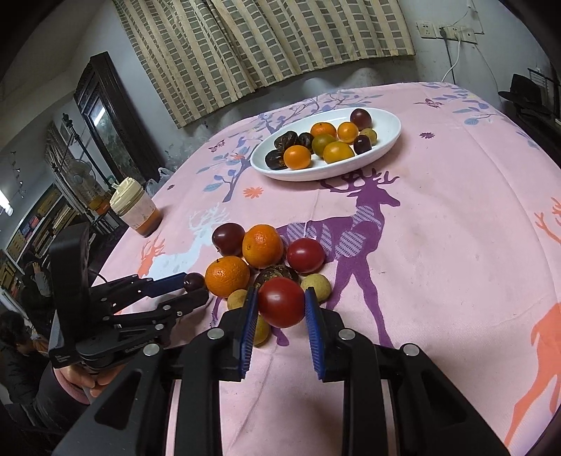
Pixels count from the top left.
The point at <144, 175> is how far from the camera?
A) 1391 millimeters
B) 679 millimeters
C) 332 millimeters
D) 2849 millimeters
A
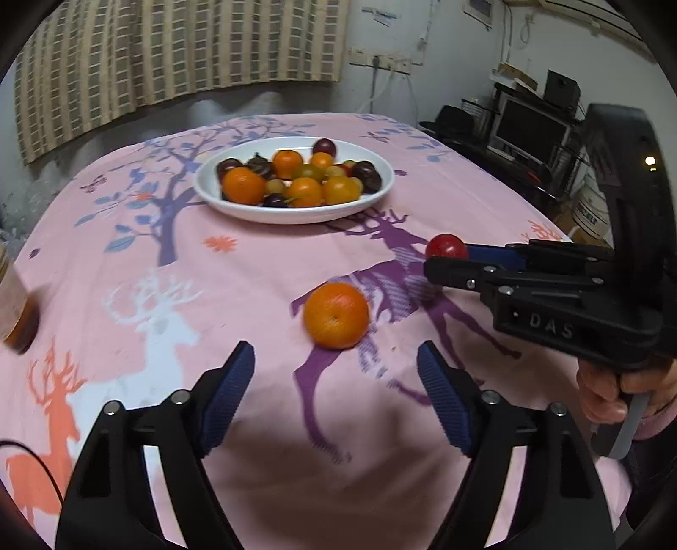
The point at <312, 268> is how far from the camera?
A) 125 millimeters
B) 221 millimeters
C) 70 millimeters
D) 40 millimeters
B
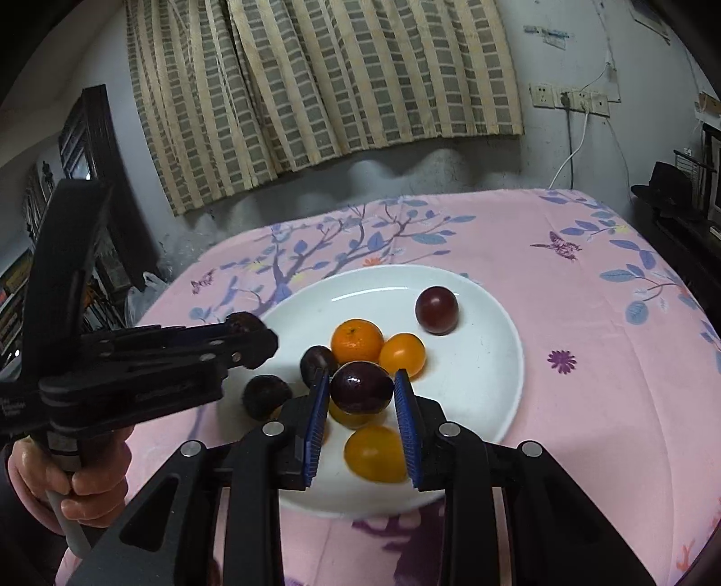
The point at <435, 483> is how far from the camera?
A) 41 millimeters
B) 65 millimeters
B
